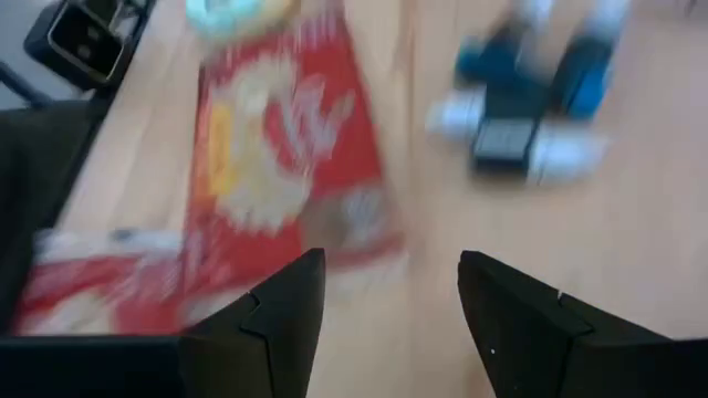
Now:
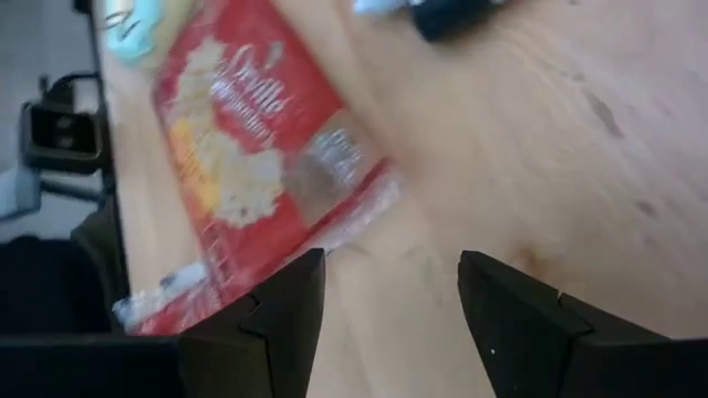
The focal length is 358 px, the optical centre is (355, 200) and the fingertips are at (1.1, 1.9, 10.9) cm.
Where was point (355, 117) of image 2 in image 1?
[387, 191]
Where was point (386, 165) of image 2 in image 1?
[400, 242]
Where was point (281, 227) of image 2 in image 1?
[280, 245]
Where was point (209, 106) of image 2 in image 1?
[260, 110]
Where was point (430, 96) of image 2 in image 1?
[456, 212]
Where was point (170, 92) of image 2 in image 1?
[226, 76]
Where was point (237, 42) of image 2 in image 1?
[313, 75]
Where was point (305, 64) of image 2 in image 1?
[365, 133]
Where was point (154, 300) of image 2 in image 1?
[91, 245]
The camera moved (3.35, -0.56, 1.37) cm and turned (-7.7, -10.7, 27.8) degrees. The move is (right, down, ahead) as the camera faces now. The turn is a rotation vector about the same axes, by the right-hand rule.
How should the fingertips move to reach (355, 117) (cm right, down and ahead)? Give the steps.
Same point in image 1: (387, 191)
Lens distortion: small
With the camera's turn undone = (387, 191) rotated by (7.7, 10.7, -27.8) degrees = (435, 112)
Shift in x = 435 − 355 = 80 px
Pixels from centre = 435 − 355 = 80 px
Depth = (focal length × move right − pixels from centre × move ahead) / shift = (358 × 3.35 − 80 × 1.37) / 80 = (1199.3 − 109.6) / 80 = 1089.7 / 80 = 13.6 cm
Right of the camera = (x − centre x) × depth / focal length = (355 − 355) × 13.6 / 358 = 0.0 cm
Down from the camera = (y − centre y) × depth / focal length = (117 − 200) × 13.6 / 358 = -3.2 cm
From the fingertips = (right, down, depth) − fingertips = (0.0, -3.2, 13.6) − (1.1, 1.9, 10.9) = (-1.1, -5.1, 2.7) cm
Is that point where the fingertips would close? no
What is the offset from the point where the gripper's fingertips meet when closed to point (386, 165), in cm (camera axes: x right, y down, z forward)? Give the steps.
Same point in image 1: (400, 242)
Lens distortion: small
With the camera's turn undone = (400, 242) rotated by (7.7, 10.7, -27.8) degrees = (471, 153)
Shift in x = 471 − 386 = 85 px
Pixels from centre = 471 − 355 = 116 px
Depth = (focal length × move right − pixels from centre × move ahead) / shift = (358 × 3.35 − 116 × 1.37) / 85 = (1199.3 − 158.92) / 85 = 1040.38 / 85 = 12.2 cm
Right of the camera = (x − centre x) × depth / focal length = (386 − 355) × 12.2 / 358 = 1.1 cm
Down from the camera = (y − centre y) × depth / focal length = (165 − 200) × 12.2 / 358 = -1.2 cm
From the fingertips = (right, down, depth) − fingertips = (1.1, -1.2, 12.2) − (1.1, 1.9, 10.9) = (0.0, -3.1, 1.3) cm
Is that point where the fingertips would close? no
